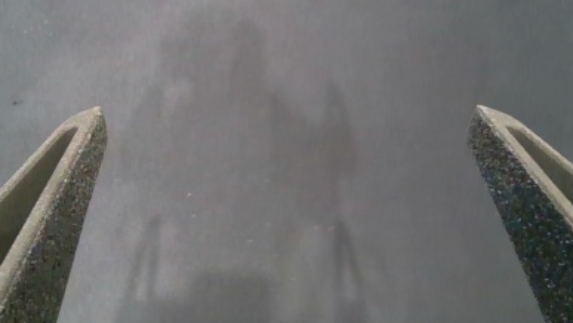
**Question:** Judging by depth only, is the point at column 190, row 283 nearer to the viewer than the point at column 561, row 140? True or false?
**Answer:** true

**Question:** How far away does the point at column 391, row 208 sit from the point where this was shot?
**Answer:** 27.9 cm

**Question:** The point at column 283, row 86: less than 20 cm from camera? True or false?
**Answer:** false

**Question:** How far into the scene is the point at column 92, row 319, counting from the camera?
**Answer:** 24.1 cm

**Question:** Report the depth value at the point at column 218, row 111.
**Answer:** 27.1 cm

